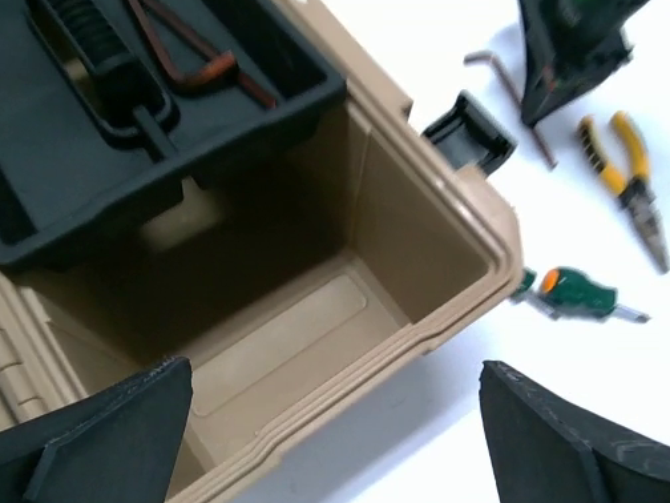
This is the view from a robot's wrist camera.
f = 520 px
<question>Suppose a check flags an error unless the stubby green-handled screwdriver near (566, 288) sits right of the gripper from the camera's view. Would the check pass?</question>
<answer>yes</answer>
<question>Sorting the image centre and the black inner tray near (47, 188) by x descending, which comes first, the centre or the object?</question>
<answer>the centre</answer>
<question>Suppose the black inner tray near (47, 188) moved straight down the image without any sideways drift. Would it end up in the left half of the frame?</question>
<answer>yes</answer>
